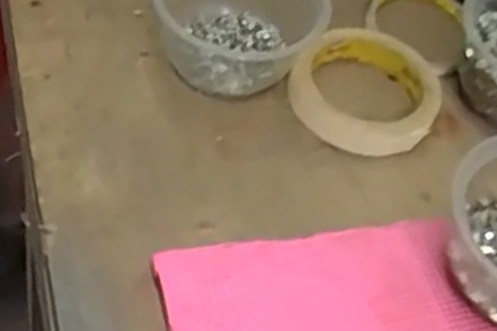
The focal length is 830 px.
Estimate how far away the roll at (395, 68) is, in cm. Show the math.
Endpoints: (287, 92), (442, 92)
Actual size ≈ 10.4 cm
Apparent size = 442 − 287 = 155 px
Depth = focal length × actual size / apparent size = 830 × 10.4 / 155 = 55.7 cm
